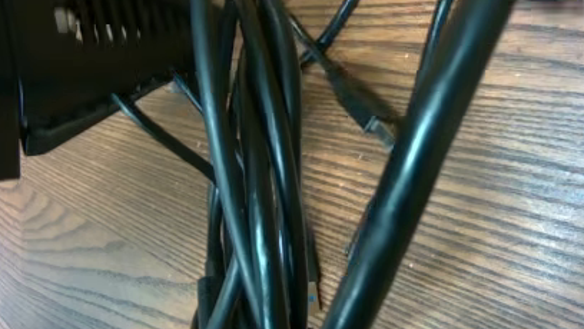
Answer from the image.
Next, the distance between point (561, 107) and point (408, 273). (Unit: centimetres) Just about 7.3 cm.
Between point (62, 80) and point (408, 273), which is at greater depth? That would be point (408, 273).
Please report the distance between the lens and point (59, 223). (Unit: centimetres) Close to 34.3 cm.
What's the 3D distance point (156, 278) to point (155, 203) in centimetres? It comes to 4.2 cm.
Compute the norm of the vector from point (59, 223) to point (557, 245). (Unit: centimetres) About 32.7 cm, straight-line.
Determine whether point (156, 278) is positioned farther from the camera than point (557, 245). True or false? true
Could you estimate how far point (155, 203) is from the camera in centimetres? Roughly 26.7 cm from the viewpoint.
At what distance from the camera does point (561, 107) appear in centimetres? About 13.9 cm from the camera.
